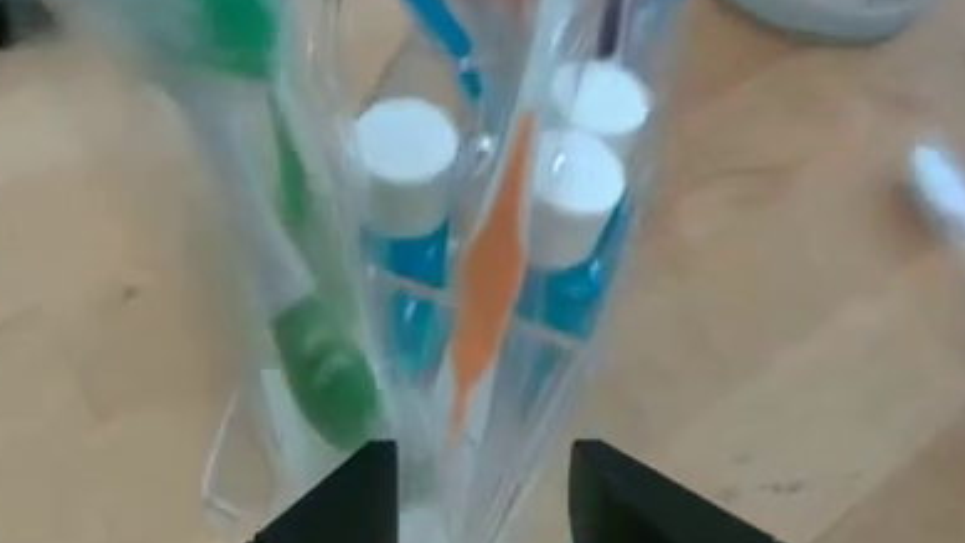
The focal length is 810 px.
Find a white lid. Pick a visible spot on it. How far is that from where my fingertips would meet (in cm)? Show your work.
Where the fingertips would meet: pixel (480, 468), depth ≈ 11.0 cm
White lid: pixel (408, 137), depth ≈ 16.2 cm
Ahead = object depth - fingertip depth = 16.2 - 11.0 = 5.2 cm
Right of the fingertips ≈ -1.0 cm
Down from the fingertips ≈ -5.7 cm
Straight-line distance = √(ahead² + right² + down²) = √(5.2² + (-1.0)² + (-5.7)²) = 7.8 cm
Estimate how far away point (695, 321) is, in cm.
25.9
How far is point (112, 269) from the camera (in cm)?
25.5
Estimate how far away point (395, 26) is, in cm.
31.7
